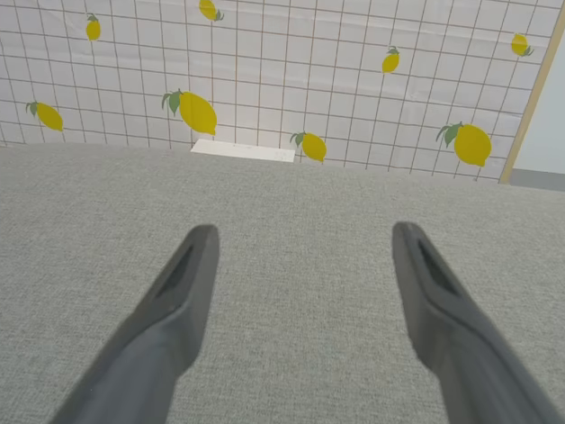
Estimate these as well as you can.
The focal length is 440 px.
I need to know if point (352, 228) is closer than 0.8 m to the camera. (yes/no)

yes

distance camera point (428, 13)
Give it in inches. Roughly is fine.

31 in

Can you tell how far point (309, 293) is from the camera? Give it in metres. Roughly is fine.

0.27 m

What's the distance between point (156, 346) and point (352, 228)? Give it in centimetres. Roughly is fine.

28 cm

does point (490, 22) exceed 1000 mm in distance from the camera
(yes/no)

no

